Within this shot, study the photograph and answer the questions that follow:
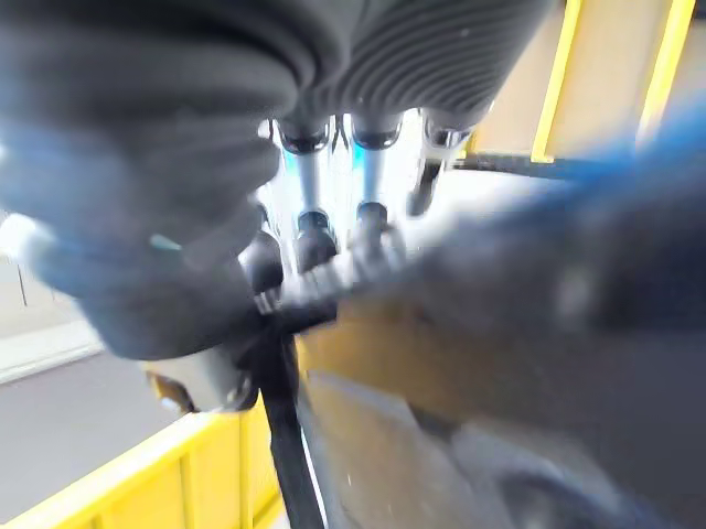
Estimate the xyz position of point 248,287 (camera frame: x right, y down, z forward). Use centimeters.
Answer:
(-1.8, 0.1, 6.4)

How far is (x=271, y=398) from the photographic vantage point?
0.075 meters

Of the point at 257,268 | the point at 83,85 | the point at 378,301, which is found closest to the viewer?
the point at 83,85

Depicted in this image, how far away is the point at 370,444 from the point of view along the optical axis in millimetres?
62

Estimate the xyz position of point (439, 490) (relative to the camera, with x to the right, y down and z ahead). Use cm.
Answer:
(1.6, 3.4, 5.3)

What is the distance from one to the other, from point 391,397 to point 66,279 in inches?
2.02

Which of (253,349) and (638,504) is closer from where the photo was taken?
(638,504)

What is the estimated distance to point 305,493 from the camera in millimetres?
74

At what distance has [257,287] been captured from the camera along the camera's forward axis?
0.250ft

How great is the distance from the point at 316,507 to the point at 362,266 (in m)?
0.055

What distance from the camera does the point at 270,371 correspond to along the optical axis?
0.240 ft

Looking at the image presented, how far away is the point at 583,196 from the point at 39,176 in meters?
0.085

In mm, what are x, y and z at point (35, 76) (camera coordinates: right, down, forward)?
(-27, -18, 29)

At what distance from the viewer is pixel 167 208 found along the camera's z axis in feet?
0.143

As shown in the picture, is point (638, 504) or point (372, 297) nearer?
point (638, 504)

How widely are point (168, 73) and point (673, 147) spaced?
85 mm

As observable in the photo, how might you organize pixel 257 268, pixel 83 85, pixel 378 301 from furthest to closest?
pixel 257 268
pixel 378 301
pixel 83 85

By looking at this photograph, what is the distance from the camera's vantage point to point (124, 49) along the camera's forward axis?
3.0 cm

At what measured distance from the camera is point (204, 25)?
0.031m

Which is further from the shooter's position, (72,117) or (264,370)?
(264,370)

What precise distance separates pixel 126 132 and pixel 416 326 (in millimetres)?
46

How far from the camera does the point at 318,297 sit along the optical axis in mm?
66

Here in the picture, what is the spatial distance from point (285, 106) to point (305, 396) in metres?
0.055
